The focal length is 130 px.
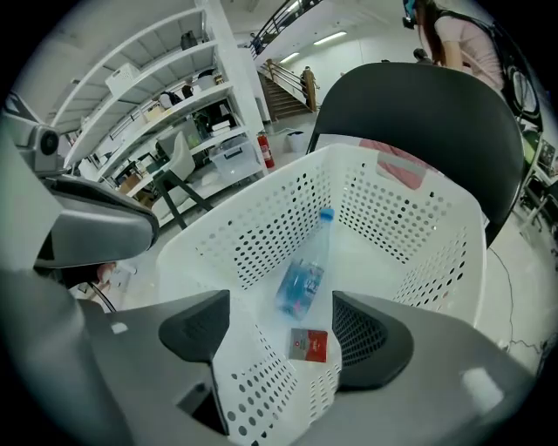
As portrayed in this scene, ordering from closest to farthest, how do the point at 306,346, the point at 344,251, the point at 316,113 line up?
the point at 306,346, the point at 344,251, the point at 316,113

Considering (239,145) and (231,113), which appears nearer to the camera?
(239,145)

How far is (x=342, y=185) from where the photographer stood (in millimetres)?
259

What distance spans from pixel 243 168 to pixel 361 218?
4.052ft

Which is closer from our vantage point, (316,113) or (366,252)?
(366,252)

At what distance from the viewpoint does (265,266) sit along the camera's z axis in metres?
0.274

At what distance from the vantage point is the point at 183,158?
66.0 centimetres

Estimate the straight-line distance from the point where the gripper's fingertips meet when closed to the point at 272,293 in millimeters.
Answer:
187

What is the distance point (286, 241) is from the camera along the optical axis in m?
0.272

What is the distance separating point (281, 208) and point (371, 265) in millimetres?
234

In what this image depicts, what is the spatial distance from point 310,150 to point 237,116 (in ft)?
4.987

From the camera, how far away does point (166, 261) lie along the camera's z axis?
12.8cm

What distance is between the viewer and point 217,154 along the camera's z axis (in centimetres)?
103.6

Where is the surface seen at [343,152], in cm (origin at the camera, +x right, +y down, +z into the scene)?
(12.1, -13.9, 21.2)

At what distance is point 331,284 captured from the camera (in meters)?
0.254

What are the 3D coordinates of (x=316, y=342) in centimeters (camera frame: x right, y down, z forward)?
(6.7, 21.3, 19.1)

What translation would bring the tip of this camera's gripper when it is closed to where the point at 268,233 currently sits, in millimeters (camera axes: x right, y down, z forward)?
(-11, -42, 124)

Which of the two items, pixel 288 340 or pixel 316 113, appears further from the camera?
pixel 316 113

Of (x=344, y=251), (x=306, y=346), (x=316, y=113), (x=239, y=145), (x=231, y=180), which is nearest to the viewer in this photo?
(x=306, y=346)

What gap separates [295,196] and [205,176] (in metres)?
1.686

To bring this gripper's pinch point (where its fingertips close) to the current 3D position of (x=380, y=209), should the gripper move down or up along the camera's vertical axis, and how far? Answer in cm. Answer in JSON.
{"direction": "up", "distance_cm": 8.6}

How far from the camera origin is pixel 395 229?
203mm

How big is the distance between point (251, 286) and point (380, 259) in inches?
11.77

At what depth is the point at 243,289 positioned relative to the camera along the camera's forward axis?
26.9 centimetres

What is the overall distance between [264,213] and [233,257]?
0.292 feet

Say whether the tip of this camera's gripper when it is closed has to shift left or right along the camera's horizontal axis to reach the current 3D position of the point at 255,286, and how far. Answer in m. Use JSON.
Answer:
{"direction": "left", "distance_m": 0.047}

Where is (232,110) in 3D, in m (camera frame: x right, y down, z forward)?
(-0.569, -1.418, 1.232)
